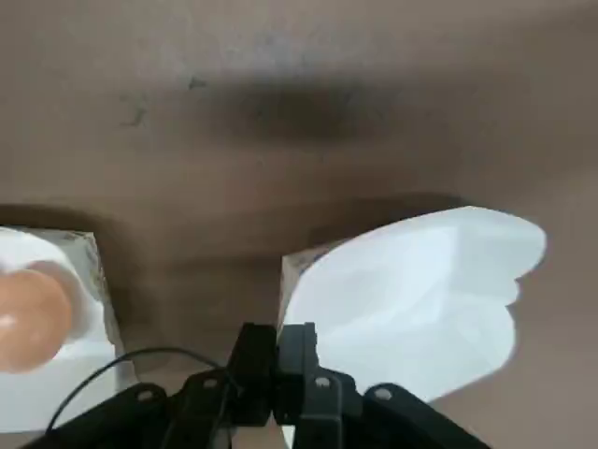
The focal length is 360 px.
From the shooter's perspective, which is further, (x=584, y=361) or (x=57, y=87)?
(x=584, y=361)

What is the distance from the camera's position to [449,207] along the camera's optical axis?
0.208 m

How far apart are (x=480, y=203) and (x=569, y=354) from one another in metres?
0.148

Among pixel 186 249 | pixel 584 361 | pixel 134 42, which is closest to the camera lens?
pixel 134 42

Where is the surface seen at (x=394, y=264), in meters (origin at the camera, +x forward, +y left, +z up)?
(0.213, -0.055, -0.021)

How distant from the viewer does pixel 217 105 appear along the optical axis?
0.582ft

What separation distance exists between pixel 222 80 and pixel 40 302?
0.146 meters

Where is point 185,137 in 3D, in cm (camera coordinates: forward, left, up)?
(18.2, 5.9, 4.6)

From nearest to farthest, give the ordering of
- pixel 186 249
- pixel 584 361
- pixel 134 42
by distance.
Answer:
pixel 134 42, pixel 186 249, pixel 584 361

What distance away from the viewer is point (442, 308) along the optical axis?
230mm

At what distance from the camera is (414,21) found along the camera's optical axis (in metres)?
0.169

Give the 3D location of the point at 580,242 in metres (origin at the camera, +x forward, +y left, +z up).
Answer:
(0.223, -0.174, -0.009)

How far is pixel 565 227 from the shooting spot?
0.715 ft

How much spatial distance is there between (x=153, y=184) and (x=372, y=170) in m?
0.117

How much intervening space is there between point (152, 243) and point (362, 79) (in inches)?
5.62

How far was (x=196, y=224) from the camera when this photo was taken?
0.201 meters

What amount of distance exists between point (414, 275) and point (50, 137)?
21.1cm

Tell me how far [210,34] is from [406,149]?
0.368ft

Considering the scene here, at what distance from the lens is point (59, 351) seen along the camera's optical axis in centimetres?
21.3

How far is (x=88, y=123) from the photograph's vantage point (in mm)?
177

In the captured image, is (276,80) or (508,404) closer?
(276,80)

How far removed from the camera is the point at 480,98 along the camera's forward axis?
0.185 meters

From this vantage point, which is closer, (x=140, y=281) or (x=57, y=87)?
(x=57, y=87)
